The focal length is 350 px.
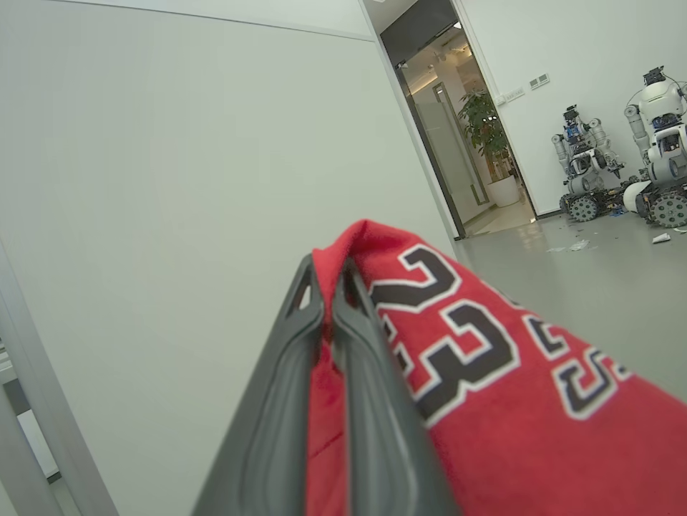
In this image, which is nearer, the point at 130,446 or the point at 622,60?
the point at 130,446

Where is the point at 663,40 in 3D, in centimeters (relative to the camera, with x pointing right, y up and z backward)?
(231.3, 156.9, -251.2)

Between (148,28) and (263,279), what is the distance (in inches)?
18.31

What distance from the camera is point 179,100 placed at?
54.7 cm

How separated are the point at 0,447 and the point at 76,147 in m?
0.368

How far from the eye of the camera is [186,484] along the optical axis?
457mm

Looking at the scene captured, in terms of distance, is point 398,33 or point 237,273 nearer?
point 237,273

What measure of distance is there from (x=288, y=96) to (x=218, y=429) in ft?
2.123

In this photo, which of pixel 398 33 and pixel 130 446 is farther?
pixel 398 33

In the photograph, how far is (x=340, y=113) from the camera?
2.761 ft

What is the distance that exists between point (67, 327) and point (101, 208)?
16.0 cm

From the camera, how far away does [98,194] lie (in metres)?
0.441

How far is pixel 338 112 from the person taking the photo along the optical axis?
0.835 meters

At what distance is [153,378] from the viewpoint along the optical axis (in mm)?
454

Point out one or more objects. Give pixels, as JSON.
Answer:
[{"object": "potted plant", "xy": [487, 122]}, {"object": "red garment", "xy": [502, 401]}, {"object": "doorway", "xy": [444, 143]}]

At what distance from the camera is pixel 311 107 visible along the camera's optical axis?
77.8cm

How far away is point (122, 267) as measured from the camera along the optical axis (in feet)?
1.483

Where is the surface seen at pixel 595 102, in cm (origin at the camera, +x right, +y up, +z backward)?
(206.4, 127.7, -291.0)
